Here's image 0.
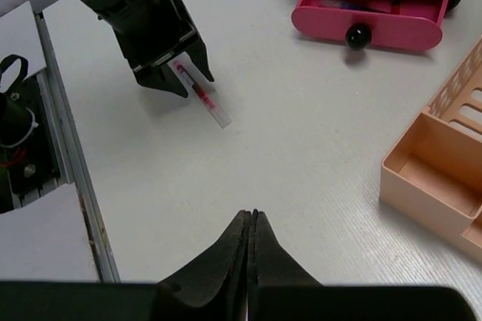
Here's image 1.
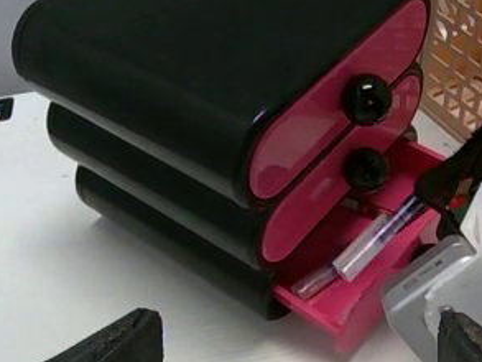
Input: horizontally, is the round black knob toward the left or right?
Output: right
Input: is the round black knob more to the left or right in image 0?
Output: right
